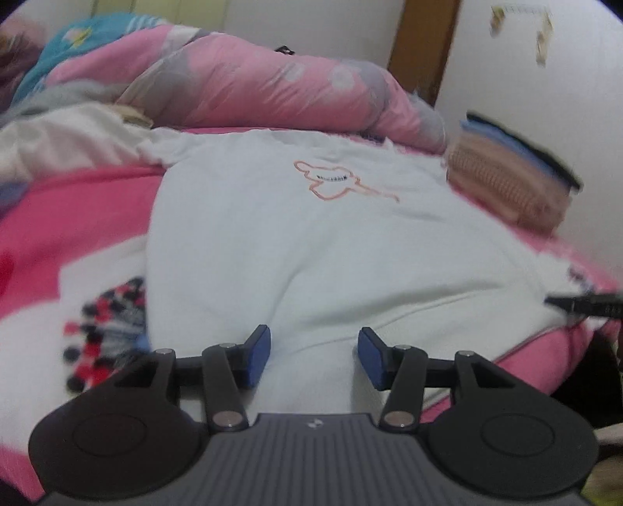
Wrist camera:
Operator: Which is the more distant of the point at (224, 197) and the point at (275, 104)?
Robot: the point at (275, 104)
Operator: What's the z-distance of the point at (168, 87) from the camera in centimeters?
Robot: 48.1 centimeters
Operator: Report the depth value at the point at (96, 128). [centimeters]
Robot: 32.2 centimeters
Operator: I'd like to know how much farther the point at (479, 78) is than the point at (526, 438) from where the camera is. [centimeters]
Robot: 143.4 centimeters
